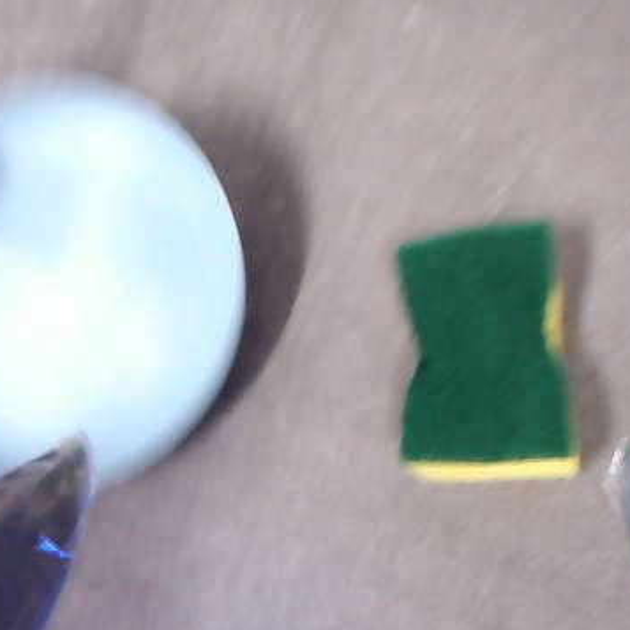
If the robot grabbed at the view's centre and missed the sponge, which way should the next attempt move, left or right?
right
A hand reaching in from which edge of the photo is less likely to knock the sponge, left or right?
left
